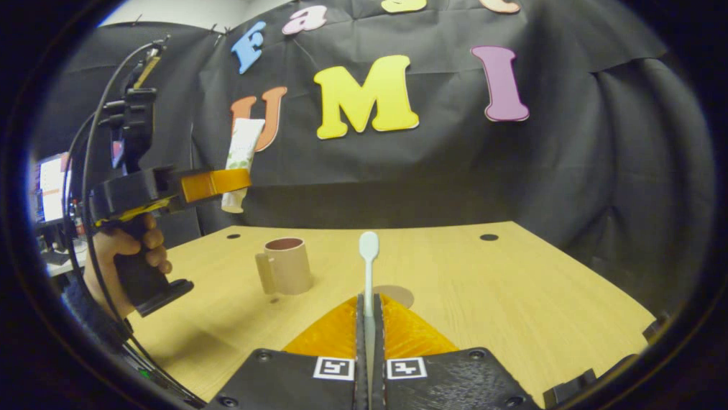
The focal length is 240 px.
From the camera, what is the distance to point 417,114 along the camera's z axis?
2.130ft

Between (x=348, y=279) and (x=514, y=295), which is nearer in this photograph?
(x=514, y=295)

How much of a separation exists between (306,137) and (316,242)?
42.3 cm

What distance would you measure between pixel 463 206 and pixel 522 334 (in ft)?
1.766

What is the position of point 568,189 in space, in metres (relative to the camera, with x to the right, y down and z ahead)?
(0.673, -0.047, 0.530)

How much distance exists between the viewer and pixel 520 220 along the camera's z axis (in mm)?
637

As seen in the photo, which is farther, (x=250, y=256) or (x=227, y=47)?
(x=227, y=47)

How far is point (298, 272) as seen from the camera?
388mm

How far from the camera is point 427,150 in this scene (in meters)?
0.662

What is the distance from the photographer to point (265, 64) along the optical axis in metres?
0.788

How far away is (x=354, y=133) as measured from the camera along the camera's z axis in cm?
73.2

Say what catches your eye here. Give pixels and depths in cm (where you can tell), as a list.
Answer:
- desk [519, 290]: 30.4 cm
- toothbrush [368, 261]
- half-hidden coaster [397, 295]: 36.7 cm
- cup [286, 265]: 37.1 cm

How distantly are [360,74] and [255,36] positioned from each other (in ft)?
2.419

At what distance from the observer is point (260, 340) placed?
9.68 inches

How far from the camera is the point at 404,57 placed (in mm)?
615

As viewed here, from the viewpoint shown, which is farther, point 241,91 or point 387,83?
point 241,91

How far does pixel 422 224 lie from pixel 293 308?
0.528 m

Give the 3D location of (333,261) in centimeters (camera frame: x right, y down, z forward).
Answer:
(-7.5, 15.5, 53.8)
